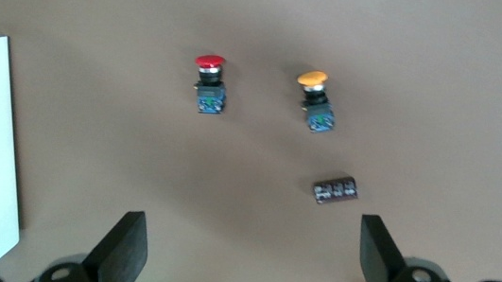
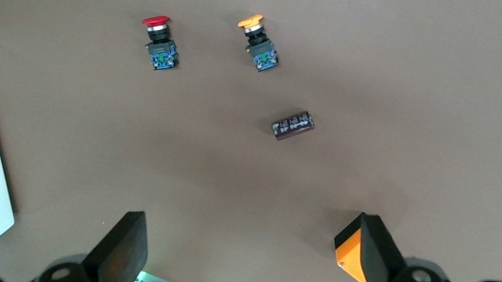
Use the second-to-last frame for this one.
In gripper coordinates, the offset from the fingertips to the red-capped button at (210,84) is 0.084 m left, 0.028 m up and 0.347 m forward.
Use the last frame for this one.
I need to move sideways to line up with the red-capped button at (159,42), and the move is 0.168 m left.
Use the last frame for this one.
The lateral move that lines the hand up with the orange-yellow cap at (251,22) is 0.029 m left.
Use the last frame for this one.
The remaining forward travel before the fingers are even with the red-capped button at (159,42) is 0.399 m.
